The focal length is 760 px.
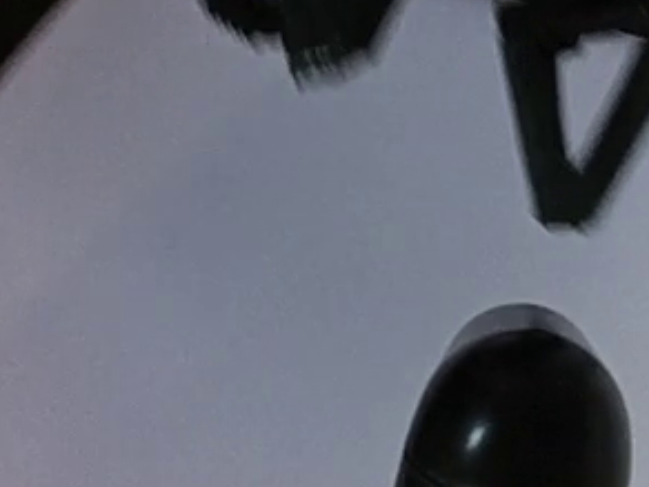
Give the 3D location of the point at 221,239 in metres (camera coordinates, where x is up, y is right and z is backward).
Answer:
(0.003, -0.098, -0.722)

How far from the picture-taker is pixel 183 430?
2.093 ft

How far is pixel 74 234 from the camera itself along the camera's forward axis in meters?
0.730

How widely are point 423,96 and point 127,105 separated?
1.050ft

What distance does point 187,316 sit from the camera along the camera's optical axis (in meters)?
0.685

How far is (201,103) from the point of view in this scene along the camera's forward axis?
0.802 meters

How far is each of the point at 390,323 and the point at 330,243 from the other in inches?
3.85

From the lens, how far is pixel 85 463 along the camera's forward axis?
625 millimetres

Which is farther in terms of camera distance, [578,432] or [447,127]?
[447,127]

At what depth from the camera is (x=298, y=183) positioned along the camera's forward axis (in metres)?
0.748

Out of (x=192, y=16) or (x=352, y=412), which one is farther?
(x=192, y=16)

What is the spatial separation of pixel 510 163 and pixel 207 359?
0.354 metres

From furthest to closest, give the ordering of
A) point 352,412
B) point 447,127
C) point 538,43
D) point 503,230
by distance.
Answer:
point 447,127 → point 503,230 → point 352,412 → point 538,43

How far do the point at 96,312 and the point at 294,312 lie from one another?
0.185 metres

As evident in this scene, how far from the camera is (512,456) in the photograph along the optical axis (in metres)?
0.072

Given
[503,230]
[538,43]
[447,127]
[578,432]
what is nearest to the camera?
[578,432]

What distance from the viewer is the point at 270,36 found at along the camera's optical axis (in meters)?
0.241

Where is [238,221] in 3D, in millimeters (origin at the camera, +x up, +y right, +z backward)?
(21, -82, -731)

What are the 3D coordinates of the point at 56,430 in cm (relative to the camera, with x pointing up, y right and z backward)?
(-16.6, -23.9, -63.9)

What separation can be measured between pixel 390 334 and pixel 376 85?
0.930 ft

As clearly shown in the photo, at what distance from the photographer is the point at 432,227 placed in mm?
720

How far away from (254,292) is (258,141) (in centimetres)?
16.8

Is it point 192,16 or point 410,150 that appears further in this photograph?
point 192,16
